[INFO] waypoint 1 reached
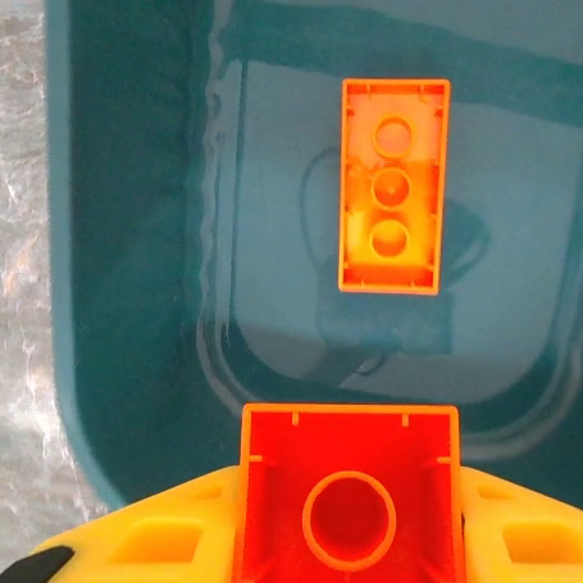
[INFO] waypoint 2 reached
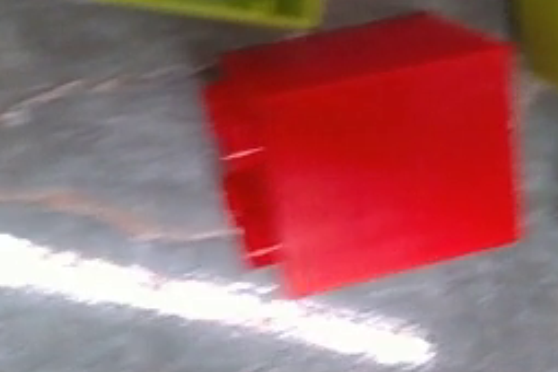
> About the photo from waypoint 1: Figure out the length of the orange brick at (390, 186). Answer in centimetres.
6.4 centimetres.
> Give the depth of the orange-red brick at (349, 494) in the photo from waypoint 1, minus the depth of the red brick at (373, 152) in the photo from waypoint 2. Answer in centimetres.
-4.9 centimetres.
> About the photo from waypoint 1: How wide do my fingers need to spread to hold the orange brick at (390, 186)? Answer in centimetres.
3.2 centimetres.
